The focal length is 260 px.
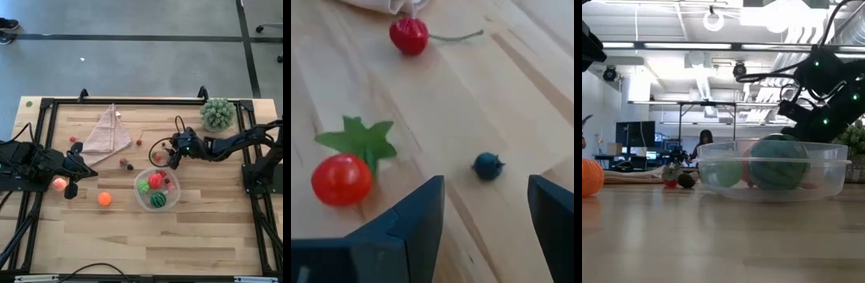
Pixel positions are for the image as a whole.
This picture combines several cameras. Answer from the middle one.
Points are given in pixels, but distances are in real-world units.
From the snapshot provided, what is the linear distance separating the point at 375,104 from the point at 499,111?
77 mm

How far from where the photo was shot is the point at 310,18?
0.203m

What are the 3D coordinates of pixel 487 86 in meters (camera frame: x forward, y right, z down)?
(0.167, 0.037, -0.036)

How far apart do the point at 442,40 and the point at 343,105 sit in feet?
0.279

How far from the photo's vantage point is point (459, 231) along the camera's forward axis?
12.3 centimetres

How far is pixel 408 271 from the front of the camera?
0.204 ft

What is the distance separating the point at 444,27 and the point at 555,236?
0.171 metres

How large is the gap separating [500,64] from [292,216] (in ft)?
0.502

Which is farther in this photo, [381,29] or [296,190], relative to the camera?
[381,29]

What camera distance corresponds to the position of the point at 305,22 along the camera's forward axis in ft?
0.659

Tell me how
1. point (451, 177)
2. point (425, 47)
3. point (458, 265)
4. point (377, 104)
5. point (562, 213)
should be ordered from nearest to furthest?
point (562, 213) < point (458, 265) < point (451, 177) < point (377, 104) < point (425, 47)

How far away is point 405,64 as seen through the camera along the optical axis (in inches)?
7.00

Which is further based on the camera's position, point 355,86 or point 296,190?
point 355,86

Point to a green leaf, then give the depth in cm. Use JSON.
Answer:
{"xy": [358, 140], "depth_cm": 14.5}

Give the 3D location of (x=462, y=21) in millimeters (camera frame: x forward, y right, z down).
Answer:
(200, 24, -95)

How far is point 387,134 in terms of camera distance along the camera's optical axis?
0.151 meters

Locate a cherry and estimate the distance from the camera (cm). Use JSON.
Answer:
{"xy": [409, 35], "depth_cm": 17.2}

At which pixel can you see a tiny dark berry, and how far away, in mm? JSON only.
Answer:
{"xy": [487, 166], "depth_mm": 134}

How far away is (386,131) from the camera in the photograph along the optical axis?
0.487ft

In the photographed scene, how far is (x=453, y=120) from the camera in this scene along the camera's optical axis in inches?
6.09
